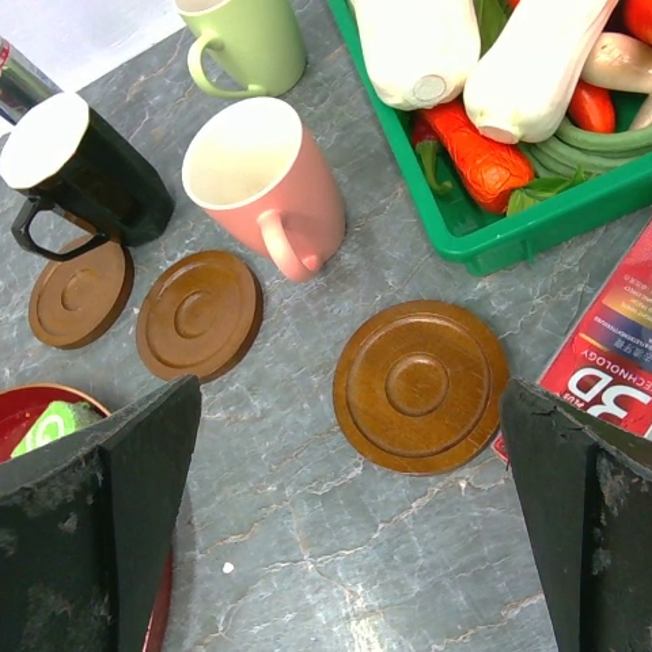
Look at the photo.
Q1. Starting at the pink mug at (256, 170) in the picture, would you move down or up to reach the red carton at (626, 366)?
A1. down

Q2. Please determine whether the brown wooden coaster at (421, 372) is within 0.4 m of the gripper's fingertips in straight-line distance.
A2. yes

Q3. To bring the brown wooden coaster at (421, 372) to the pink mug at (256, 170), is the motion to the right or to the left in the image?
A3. left

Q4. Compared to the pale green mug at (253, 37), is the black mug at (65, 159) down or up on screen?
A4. down

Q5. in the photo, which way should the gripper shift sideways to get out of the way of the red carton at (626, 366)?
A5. left

